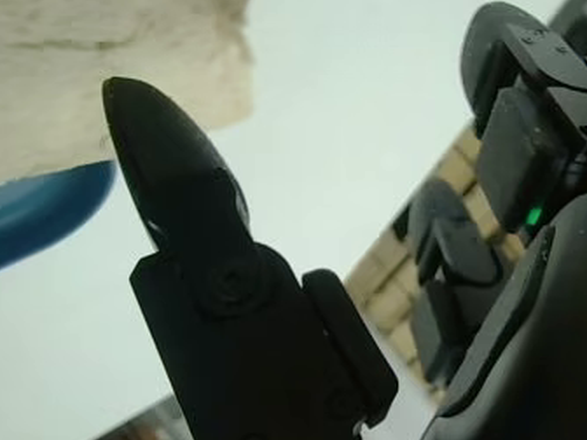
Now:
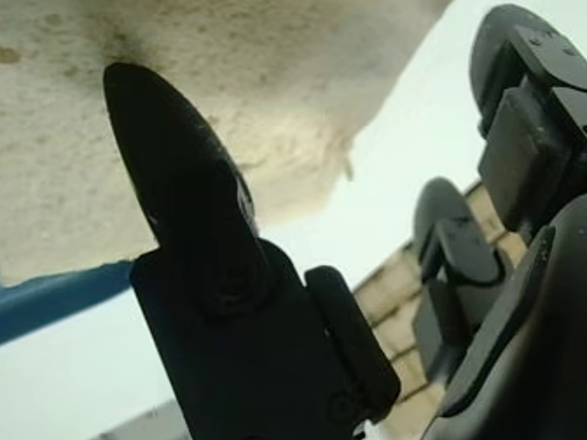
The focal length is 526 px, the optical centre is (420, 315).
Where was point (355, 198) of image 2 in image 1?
[329, 139]
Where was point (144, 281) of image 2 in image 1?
on the gripper
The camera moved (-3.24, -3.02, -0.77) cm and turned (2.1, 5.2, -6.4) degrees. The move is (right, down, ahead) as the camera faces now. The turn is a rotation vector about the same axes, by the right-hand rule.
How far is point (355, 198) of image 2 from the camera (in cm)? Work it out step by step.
In image 1: (329, 139)
Lens distortion: small
With the camera's turn undone = (329, 139) rotated by (-2.1, -5.2, 6.4) degrees = (300, 145)
Parallax in x = 300 - 355 = -55 px
Pixels from centre = 300 - 420 = -120 px
Depth = (focal length * move right - pixels from centre * move ahead) / parallax = (526 * (-3.24) - (-120) * (-0.77)) / (-55) = (-1704.24 - 92.4) / (-55) = -1796.64 / (-55) = 32.7 cm
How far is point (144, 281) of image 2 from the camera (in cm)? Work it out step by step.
In image 1: it moves with the camera, so can't triangulate
Depth ~ 7.5 cm
